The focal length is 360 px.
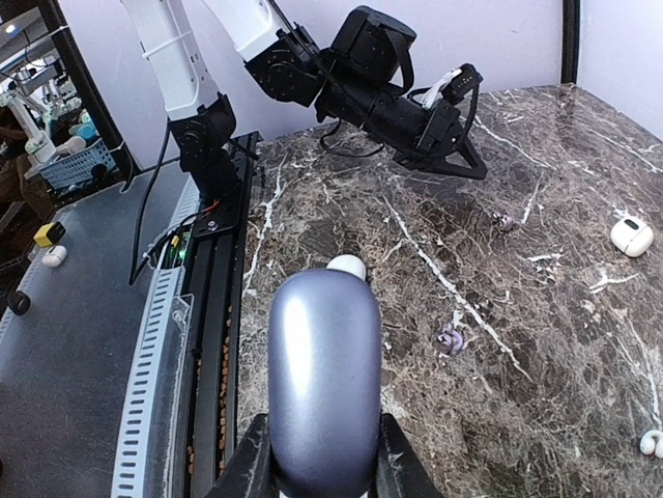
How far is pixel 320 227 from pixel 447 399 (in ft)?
0.81

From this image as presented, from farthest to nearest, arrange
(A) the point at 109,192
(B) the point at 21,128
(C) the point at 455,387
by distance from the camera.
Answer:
(B) the point at 21,128 > (A) the point at 109,192 > (C) the point at 455,387

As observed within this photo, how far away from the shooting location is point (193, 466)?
246 millimetres

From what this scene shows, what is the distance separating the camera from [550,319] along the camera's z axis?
26.5 cm

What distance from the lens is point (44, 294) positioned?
465 millimetres

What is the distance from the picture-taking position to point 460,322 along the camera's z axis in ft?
0.95

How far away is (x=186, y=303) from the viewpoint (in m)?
0.38

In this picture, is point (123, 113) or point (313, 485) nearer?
point (313, 485)

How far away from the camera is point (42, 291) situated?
1.554ft

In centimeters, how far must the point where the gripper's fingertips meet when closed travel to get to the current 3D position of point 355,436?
2.9

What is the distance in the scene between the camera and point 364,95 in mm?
343

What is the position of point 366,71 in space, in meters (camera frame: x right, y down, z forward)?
(0.044, -0.176, 0.319)

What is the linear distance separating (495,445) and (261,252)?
316 mm

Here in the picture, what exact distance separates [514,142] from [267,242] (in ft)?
1.27

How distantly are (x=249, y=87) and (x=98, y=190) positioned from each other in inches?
16.39

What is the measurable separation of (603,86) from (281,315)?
2.767 feet

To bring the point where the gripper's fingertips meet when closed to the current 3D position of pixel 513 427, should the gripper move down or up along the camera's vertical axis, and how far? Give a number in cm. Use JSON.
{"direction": "down", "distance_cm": 7.9}

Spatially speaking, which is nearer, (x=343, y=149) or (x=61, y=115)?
(x=343, y=149)

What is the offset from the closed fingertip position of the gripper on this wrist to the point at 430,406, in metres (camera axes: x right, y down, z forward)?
(0.083, 0.067, 0.151)

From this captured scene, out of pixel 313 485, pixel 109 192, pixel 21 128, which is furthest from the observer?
pixel 21 128

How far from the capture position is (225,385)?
30.3 cm

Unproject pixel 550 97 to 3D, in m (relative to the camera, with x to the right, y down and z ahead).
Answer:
(0.453, -0.302, 0.557)

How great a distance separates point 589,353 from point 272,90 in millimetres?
391

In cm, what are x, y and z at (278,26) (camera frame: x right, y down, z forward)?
(-4.3, -22.2, 30.4)

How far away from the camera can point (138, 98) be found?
59.2 cm

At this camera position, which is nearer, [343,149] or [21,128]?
[343,149]

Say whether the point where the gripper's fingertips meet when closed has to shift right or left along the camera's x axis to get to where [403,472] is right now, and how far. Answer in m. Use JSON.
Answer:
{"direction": "right", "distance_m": 0.017}
